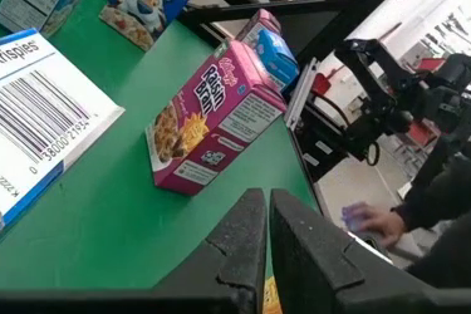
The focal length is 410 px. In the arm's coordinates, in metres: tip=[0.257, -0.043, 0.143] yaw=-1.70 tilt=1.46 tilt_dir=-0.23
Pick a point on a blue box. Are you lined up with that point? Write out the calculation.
Blue box: at (273, 50)
Spot straight below the gripper: below the picture
Offset right in the picture: about 0.069 m
Offset up in the picture: about 0.351 m
Picture right, in the arm's axes = (cos(yaw), sin(yaw)) = (cos(-1.70), sin(-1.70)) = (-0.129, -0.992)
Picture up, in the arm's axes = (-sin(yaw), cos(yaw)) = (0.992, -0.129)
Move = offset right * picture right + offset up * picture up = 0.069 * (-0.129, -0.992) + 0.351 * (0.992, -0.129) = (0.339, -0.114) m
New position = tip + move = (0.257, -0.043) + (0.339, -0.114) = (0.596, -0.157) m
Distance to move = sqrt(0.339^2 + (-0.114)^2) = 0.358 m
Lined up (within 0.02 m)? 0.358 >= 0.02, so no
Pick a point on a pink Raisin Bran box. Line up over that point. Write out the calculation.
Pink Raisin Bran box: at (225, 106)
Spot straight below the gripper: below the picture
Offset right in the picture: about 0.027 m
Offset up in the picture: about 0.192 m
Picture right, in the arm's axes = (cos(yaw), sin(yaw)) = (cos(-1.70), sin(-1.70)) = (-0.129, -0.992)
Picture up, in the arm's axes = (-sin(yaw), cos(yaw)) = (0.992, -0.129)
Move = offset right * picture right + offset up * picture up = 0.027 * (-0.129, -0.992) + 0.192 * (0.992, -0.129) = (0.187, -0.052) m
New position = tip + move = (0.257, -0.043) + (0.187, -0.052) = (0.444, -0.095) m
Distance to move = sqrt(0.187^2 + (-0.052)^2) = 0.194 m
Already lined up (within 0.02 m)? 0.194 >= 0.02, so no
